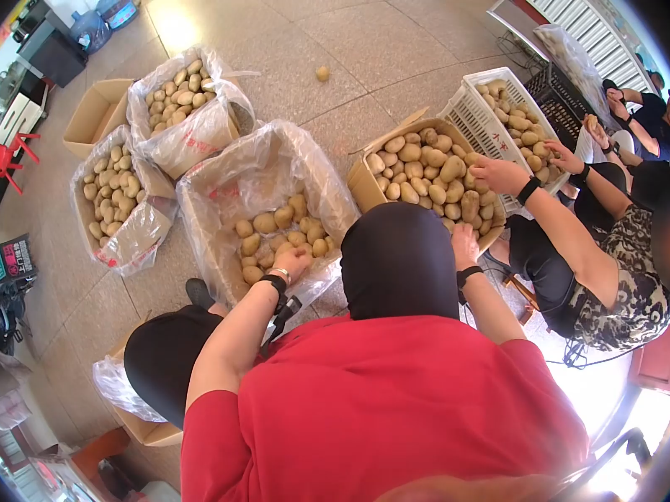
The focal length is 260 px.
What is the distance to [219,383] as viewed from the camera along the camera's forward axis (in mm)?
261

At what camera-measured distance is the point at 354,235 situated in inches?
14.52

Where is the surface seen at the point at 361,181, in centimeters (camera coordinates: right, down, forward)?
(7.2, -18.4, 66.1)

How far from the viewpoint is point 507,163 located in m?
0.408

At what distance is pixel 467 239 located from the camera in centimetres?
55.3

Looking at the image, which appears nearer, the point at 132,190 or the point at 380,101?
the point at 132,190

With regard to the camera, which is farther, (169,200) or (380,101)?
(380,101)

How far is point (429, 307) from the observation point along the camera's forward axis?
13.37 inches

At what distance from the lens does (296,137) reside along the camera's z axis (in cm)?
60.6

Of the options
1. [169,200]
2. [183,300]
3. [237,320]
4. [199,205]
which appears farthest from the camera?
[183,300]

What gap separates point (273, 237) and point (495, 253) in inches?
30.12

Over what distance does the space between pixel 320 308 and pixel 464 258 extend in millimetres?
454

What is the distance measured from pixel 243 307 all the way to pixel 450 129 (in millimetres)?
736

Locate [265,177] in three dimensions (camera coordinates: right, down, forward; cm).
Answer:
(-22.0, -23.6, 77.4)

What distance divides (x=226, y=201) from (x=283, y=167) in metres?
0.206

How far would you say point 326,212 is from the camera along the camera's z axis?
59.8 cm

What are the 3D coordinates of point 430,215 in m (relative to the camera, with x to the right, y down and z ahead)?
(0.134, -0.050, 0.340)

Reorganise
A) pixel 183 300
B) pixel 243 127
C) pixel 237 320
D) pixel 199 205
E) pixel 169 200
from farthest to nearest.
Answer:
pixel 243 127
pixel 183 300
pixel 169 200
pixel 199 205
pixel 237 320

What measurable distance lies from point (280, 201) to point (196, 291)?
0.387 meters

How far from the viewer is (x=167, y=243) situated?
77.1 cm

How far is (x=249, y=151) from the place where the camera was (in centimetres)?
61.0

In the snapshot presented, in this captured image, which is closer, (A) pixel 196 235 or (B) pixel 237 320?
(B) pixel 237 320

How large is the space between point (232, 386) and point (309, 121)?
2.768 ft
